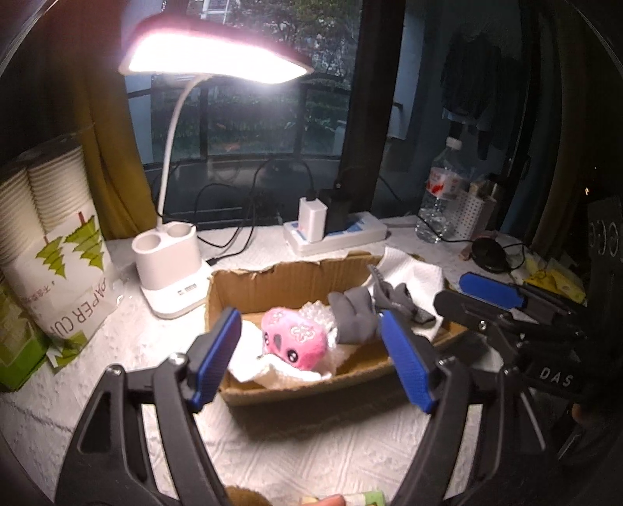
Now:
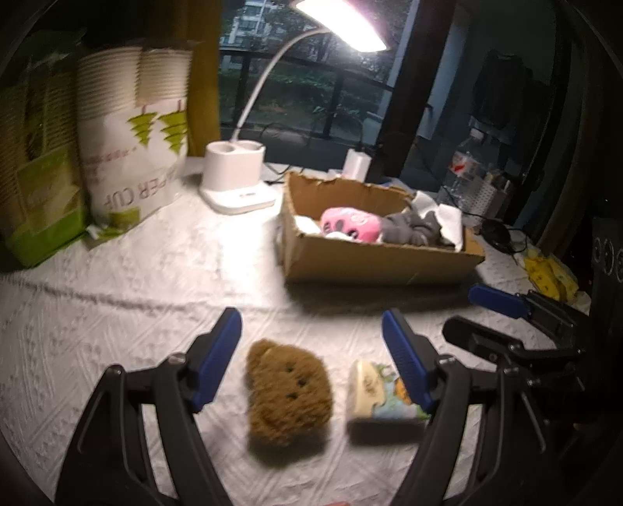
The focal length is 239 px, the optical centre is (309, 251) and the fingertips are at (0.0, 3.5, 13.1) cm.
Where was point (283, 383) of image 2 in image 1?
out of view
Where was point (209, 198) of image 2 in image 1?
[148, 300]
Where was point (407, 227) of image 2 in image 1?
[370, 313]
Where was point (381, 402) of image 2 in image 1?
out of view
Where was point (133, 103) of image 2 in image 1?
[41, 231]
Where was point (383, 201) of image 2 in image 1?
[341, 273]
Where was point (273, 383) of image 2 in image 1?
out of view
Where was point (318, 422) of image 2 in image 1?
out of view
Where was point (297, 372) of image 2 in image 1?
out of view
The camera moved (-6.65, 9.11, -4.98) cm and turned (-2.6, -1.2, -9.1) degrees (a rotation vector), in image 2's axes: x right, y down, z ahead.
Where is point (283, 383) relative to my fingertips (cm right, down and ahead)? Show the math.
Same point in image 1: out of view, so can't triangulate
Estimated depth ≈ 12.8 cm
Right of the camera ≈ -1.6 cm
Down from the camera ≈ 8.0 cm
Offset = (right, down, depth) − fingertips = (-1.6, 8.0, 12.8) − (0.0, 3.5, 13.1) = (-1.6, 4.5, -0.3) cm
Between the fingers? no
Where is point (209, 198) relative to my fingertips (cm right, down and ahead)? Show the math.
Same point in image 1: (148, 300)
Lens distortion: too large to triangulate
Estimated depth ≈ 30.1 cm
Right of the camera ≈ -13.7 cm
Down from the camera ≈ -7.3 cm
Offset = (right, down, depth) − fingertips = (-13.7, -7.3, 30.1) − (0.0, 3.5, 13.1) = (-13.7, -10.8, 17.0) cm
Between the fingers? no
